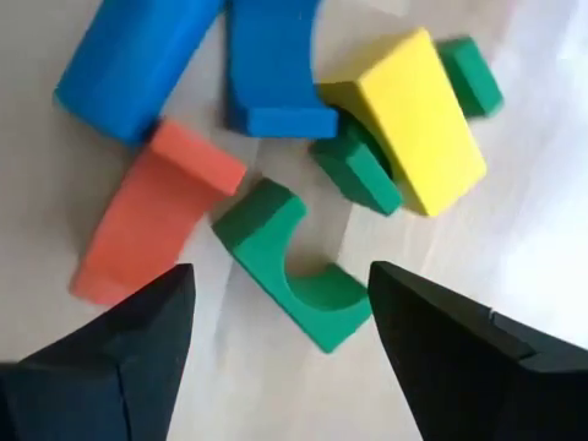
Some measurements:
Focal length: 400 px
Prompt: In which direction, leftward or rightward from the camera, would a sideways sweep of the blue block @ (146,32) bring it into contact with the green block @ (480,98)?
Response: Rightward.

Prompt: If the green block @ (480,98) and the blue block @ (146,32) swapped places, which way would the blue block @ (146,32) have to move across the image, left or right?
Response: Right.

